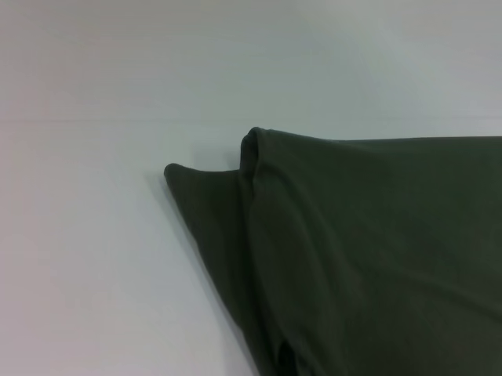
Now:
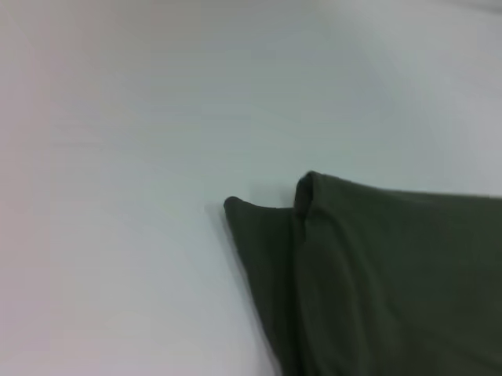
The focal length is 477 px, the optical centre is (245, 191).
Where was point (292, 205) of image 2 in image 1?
[238, 167]
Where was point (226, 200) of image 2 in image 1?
[166, 168]
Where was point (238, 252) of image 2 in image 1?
[184, 221]
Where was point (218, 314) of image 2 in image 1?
[168, 288]
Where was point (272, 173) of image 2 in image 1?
[214, 136]
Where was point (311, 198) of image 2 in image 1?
[257, 155]
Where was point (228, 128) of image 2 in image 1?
[163, 95]
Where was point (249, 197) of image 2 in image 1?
[191, 163]
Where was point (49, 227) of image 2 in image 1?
out of view
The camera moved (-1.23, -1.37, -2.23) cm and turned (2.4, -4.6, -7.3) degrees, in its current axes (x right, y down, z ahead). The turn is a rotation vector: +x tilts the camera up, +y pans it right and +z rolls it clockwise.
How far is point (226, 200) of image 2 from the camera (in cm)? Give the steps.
Match in image 1: (166, 168)
Lens distortion: small
Corrected for the turn = (166, 168) rotated by (-2.4, 4.6, 7.3) degrees = (207, 181)
Shift in x = 207 - 226 = -19 px
Pixels from centre = 207 - 245 = -38 px
Depth = (focal length · move right - pixels from centre · move ahead) / shift = (477 · (-1.23) - (-38) · (-2.23)) / (-19) = (-586.71 - 84.74) / (-19) = -671.45 / (-19) = 35.3 cm
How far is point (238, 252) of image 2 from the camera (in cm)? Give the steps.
Match in image 1: (184, 221)
Lens distortion: small
Corrected for the turn = (184, 221) rotated by (-2.4, 4.6, 7.3) degrees = (218, 235)
Shift in x = 218 - 238 = -20 px
Pixels from centre = 218 - 245 = -27 px
Depth = (focal length · move right - pixels from centre · move ahead) / shift = (477 · (-1.23) - (-27) · (-2.23)) / (-20) = (-586.71 - 60.21) / (-20) = -646.92 / (-20) = 32.3 cm
